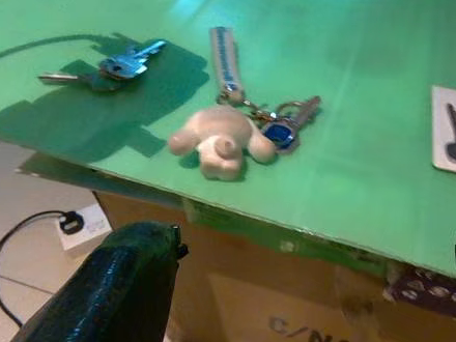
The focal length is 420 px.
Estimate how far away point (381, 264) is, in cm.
22.2
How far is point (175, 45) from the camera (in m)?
0.29
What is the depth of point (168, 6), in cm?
32.6
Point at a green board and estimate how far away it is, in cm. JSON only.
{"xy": [359, 26], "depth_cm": 33.1}
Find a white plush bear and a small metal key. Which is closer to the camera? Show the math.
White plush bear: pixel (216, 130), depth: about 21.5 cm
Small metal key: pixel (98, 83), depth: about 26.2 cm
Compare the depths: 21.5 < 26.2
Closer to the camera: white plush bear
